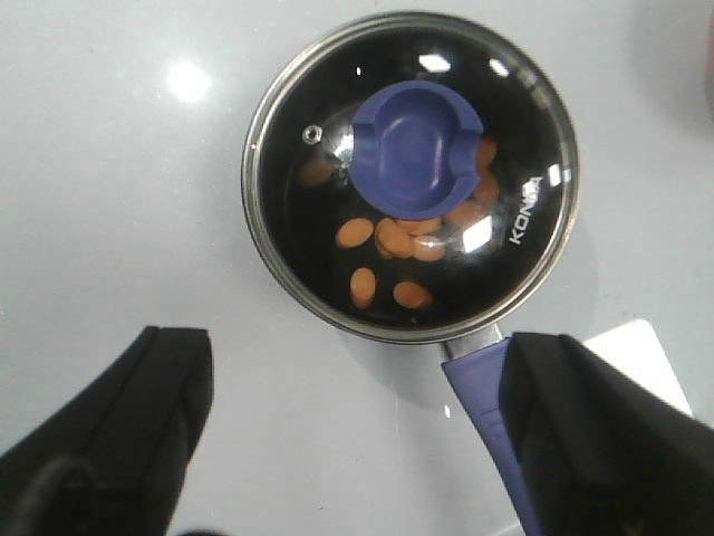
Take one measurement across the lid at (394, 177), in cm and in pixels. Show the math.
Real size ~ 17.1 cm
Edge pixels: (243, 177), (576, 177)
Size in the image = 576 - 243 = 333 px
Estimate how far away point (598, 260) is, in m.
0.363
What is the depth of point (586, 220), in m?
0.366
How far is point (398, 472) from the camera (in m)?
0.352
